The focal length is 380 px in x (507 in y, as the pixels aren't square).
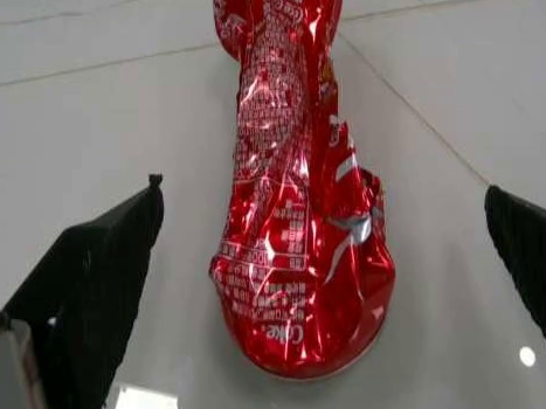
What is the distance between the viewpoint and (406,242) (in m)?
0.13

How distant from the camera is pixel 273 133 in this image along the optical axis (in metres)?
0.11

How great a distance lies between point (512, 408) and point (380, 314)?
4.4cm

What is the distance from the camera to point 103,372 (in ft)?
0.28

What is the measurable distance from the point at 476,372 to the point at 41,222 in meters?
0.17

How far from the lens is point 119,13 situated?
0.687 ft

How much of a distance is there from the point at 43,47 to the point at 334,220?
0.19 metres

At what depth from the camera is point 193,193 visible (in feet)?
0.50

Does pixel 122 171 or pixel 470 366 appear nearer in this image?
pixel 470 366

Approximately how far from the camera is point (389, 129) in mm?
151

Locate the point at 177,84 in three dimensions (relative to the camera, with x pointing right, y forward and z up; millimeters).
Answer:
(-45, 179, 43)

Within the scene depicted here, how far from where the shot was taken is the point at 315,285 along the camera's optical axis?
0.10 metres

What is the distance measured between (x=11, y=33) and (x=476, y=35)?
248mm

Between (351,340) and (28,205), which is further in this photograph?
(28,205)

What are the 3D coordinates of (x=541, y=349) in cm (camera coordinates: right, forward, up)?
(8.1, 10.9, -3.3)

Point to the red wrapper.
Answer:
(294, 178)

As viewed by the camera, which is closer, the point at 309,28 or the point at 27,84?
the point at 309,28

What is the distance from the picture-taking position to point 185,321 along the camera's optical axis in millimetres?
130
